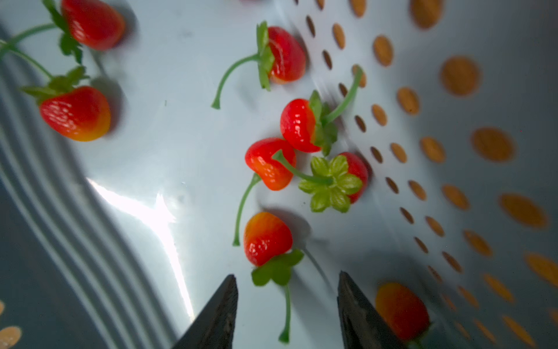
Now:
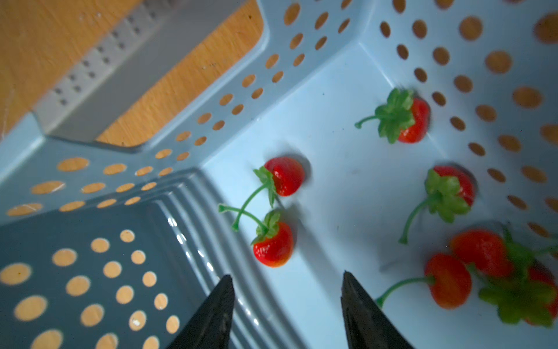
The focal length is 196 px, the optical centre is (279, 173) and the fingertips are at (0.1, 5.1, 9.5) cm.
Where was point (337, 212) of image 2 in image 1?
[166, 83]
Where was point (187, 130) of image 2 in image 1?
out of view
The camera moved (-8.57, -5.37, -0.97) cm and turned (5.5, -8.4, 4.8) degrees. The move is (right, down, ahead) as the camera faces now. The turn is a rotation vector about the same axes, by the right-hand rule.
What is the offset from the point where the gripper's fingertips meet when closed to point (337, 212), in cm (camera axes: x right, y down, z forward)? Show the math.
Same point in image 1: (166, 83)
Lens distortion: small
Without the rotation = (166, 83) rotated by (-5.5, 8.4, -4.8) degrees = (199, 118)
Disparity in x = 199 - 337 = -138 px
Pixels from centre = 199 - 279 = -80 px
Depth = (focal length * move right - pixels from centre * move ahead) / disparity = (196 * (-8.57) - (-80) * (-0.97)) / (-138) = (-1679.72 - 77.6) / (-138) = -1757.32 / (-138) = 12.7 cm
Right of the camera = (x - centre x) * depth / focal length = (337 - 279) * 12.7 / 196 = 3.8 cm
Down from the camera = (y - centre y) * depth / focal length = (212 - 173) * 12.7 / 196 = 2.5 cm
Offset = (right, down, depth) - fingertips = (3.8, 2.5, 12.7) - (0.1, 5.1, 9.5) = (3.7, -2.6, 3.2) cm
If I closed now, would that point be between the fingertips? no
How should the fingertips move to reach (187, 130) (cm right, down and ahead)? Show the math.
Same point in image 1: out of view, so can't triangulate
Depth: about 9.9 cm
Right of the camera: about -4.7 cm
Down from the camera: about -2.0 cm
Offset = (right, down, depth) - fingertips = (-4.7, -2.0, 9.9) - (0.1, 5.1, 9.5) = (-4.8, -7.1, 0.4) cm
If I closed now, would that point be between the fingertips? no
